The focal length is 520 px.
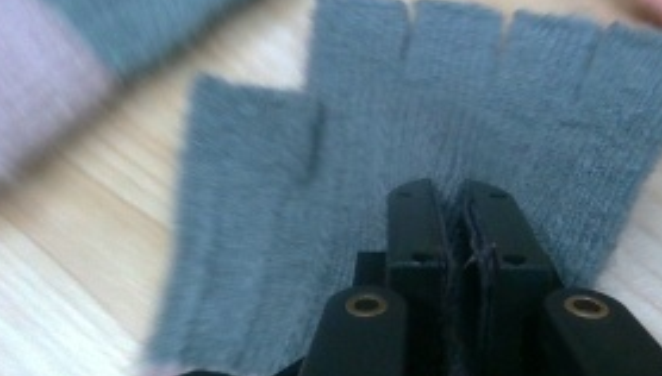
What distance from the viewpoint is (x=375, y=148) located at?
0.344 ft

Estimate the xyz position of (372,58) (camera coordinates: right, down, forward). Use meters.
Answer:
(0.009, -0.029, 0.114)

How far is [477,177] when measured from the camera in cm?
9.9

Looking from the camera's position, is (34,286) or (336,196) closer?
(336,196)

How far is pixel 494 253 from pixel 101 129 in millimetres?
110

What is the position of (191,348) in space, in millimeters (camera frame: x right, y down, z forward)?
(-26, 31, 101)

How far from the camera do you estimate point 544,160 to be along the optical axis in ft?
0.317

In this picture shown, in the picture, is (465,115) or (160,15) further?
(160,15)

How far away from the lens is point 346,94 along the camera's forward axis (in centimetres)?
11.2

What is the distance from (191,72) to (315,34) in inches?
1.71

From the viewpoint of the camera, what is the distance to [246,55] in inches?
5.82

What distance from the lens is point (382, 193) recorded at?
0.100 metres

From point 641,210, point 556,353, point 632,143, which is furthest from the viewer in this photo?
point 641,210

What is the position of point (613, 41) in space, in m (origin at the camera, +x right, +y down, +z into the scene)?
(0.057, -0.030, 0.099)

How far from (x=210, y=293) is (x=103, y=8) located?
0.082 meters

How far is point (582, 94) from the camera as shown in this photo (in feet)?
0.323

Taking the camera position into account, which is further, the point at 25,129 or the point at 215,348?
the point at 25,129

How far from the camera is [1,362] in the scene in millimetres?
123

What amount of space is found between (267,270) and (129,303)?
0.044 m

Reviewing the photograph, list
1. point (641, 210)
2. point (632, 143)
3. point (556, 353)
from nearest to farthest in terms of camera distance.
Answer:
point (556, 353) < point (632, 143) < point (641, 210)

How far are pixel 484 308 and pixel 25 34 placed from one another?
12.8 cm

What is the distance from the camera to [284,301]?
98 mm
